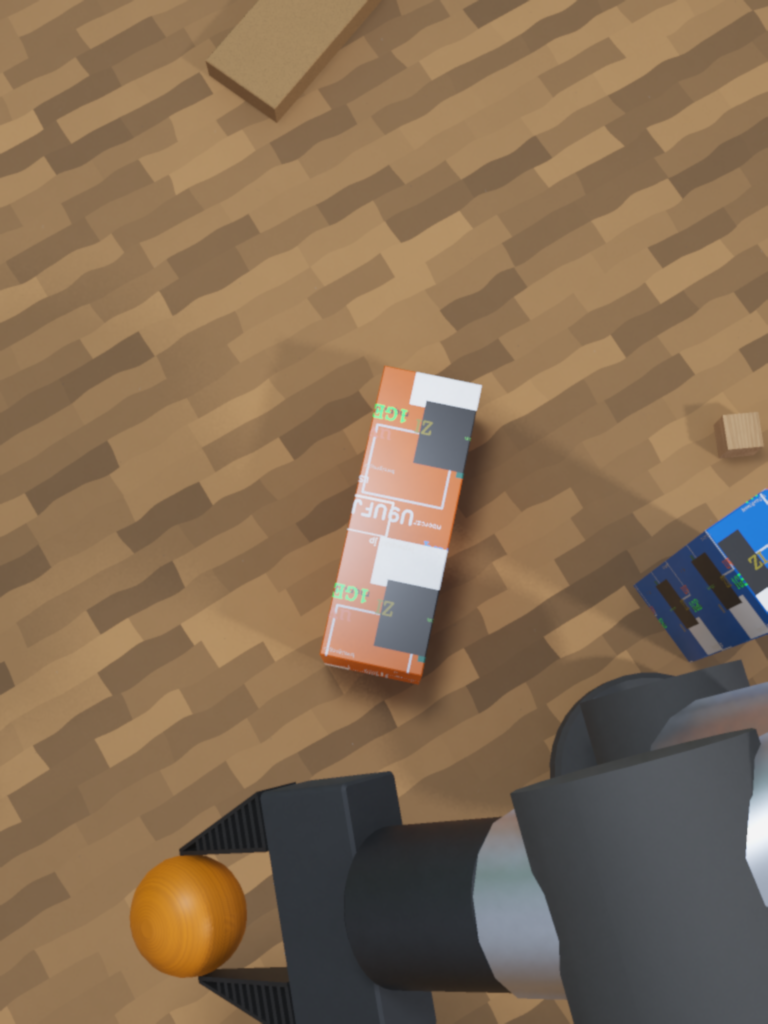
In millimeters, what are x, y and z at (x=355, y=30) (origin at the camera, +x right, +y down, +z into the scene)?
(-23, -392, 1006)

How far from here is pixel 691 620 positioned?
2.736 ft

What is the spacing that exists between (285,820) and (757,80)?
727mm

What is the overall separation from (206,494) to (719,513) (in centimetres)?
38.5

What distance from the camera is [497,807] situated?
0.880 m

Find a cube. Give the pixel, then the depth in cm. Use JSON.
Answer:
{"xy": [738, 435], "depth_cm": 90.9}

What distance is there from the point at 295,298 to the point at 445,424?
0.607 ft

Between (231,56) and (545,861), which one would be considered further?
(231,56)

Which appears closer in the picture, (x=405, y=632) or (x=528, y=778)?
(x=405, y=632)

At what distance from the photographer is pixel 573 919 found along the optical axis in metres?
0.470

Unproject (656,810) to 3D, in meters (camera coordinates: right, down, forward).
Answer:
(0.100, 0.110, 0.455)

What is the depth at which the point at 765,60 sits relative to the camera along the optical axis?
39.48 inches

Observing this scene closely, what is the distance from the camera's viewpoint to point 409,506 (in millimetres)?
844

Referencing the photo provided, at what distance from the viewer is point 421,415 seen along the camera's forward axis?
858 millimetres

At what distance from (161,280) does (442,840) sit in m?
0.566

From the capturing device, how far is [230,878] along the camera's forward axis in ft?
2.174

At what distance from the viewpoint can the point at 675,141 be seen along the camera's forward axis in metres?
0.988

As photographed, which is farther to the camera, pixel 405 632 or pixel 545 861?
pixel 405 632
